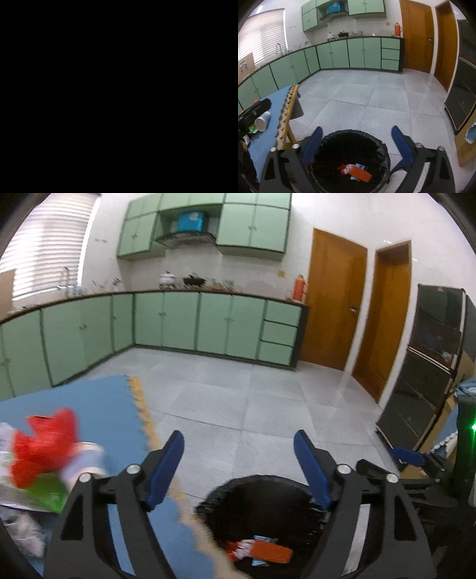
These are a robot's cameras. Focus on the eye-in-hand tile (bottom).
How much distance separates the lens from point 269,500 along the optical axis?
1.409ft

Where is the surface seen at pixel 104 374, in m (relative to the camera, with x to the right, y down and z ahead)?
(-1.297, -0.130, 1.395)

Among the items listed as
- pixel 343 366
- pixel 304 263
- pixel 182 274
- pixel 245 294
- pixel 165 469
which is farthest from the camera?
pixel 343 366

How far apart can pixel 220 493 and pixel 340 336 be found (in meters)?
2.71

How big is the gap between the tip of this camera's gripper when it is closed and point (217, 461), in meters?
0.77

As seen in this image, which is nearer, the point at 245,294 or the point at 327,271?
the point at 245,294

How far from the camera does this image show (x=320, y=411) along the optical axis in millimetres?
1364

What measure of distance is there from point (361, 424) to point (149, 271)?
3.36 meters

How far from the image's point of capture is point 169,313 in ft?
6.34

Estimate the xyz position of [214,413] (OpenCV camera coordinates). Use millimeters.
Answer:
(-164, 163, 1169)

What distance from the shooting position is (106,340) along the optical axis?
1.58 meters

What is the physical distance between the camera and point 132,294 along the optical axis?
1.83 m

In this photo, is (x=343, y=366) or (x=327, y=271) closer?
(x=327, y=271)

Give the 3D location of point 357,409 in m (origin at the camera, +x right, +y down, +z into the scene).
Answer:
(1.123, 0.203, 1.488)

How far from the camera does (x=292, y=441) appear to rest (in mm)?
1015

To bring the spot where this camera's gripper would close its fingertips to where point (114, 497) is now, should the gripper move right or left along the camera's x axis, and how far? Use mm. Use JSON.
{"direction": "left", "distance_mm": 60}

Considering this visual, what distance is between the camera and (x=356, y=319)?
7.269ft

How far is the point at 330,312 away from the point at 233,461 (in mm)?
2401

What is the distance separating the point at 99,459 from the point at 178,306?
208.9cm

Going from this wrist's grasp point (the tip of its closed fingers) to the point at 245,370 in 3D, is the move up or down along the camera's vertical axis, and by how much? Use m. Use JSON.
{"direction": "up", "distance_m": 0.218}

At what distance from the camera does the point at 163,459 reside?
0.09 metres

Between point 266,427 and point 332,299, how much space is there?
2.16 m

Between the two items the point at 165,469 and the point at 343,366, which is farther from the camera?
the point at 343,366

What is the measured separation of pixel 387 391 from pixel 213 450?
191.2 cm

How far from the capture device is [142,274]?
2.19 meters

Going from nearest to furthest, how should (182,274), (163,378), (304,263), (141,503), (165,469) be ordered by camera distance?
1. (141,503)
2. (165,469)
3. (163,378)
4. (304,263)
5. (182,274)

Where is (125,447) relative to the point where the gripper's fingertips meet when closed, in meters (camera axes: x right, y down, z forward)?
(-0.156, 0.046, 0.072)
